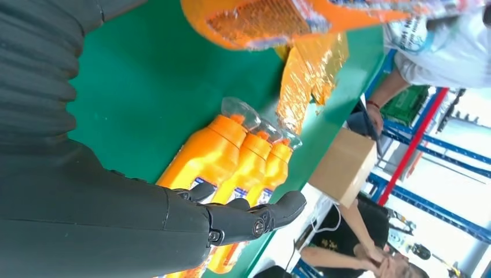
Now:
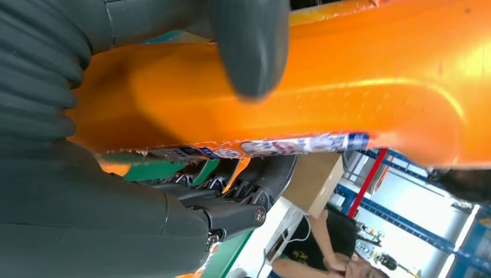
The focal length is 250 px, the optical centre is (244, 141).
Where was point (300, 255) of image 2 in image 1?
[329, 244]
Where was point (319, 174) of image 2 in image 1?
[352, 163]
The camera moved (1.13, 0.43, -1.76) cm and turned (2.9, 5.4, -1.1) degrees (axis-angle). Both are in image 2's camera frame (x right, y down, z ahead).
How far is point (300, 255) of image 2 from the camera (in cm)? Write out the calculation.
Match in image 1: (329, 244)
Lens distortion: small
Without the rotation = (329, 244) rotated by (-2.9, -5.4, 1.1) degrees = (303, 258)
Shift in x = 303 - 300 = 3 px, too small to triangulate
Depth ≈ 126.6 cm
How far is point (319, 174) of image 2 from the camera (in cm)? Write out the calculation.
Match in image 1: (352, 163)
Lens distortion: small
Without the rotation = (352, 163) rotated by (-2.9, -5.4, 1.1) degrees = (325, 177)
Shift in x = 325 - 319 = 6 px, too small to triangulate
Depth ≈ 78.9 cm
